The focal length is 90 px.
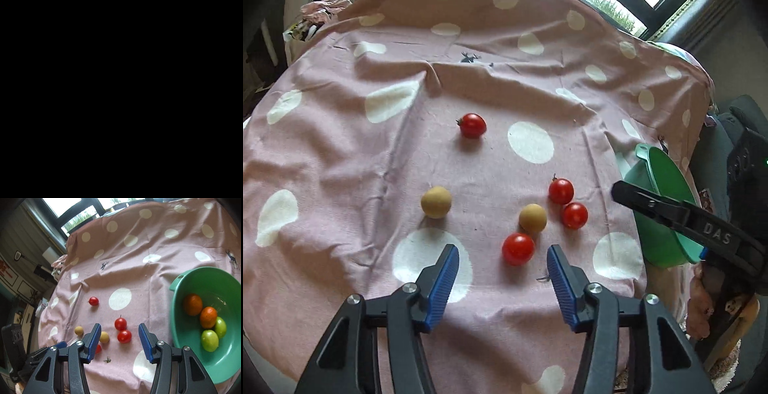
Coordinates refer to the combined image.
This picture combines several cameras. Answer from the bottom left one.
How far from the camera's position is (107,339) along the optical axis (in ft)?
0.65

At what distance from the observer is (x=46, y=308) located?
0.45 metres

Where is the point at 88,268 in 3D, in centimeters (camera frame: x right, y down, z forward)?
(-16.0, -16.9, 43.0)

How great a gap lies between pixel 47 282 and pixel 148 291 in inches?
81.69

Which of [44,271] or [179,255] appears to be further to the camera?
[44,271]

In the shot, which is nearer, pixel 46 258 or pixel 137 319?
pixel 137 319

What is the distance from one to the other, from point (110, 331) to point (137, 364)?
0.10 meters

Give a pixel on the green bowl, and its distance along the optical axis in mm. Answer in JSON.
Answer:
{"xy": [177, 282], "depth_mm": 131}

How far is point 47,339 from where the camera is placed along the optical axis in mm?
289

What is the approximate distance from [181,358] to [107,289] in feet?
0.89

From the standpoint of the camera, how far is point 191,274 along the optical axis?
0.13 meters

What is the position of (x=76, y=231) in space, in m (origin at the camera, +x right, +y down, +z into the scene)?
(-0.299, -0.479, 0.448)

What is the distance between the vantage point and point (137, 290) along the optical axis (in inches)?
9.71

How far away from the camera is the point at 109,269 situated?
303 mm

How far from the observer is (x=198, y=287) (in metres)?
0.14

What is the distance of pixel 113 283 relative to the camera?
0.29 metres

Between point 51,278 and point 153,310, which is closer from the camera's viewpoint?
point 153,310

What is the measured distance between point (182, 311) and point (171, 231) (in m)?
0.37
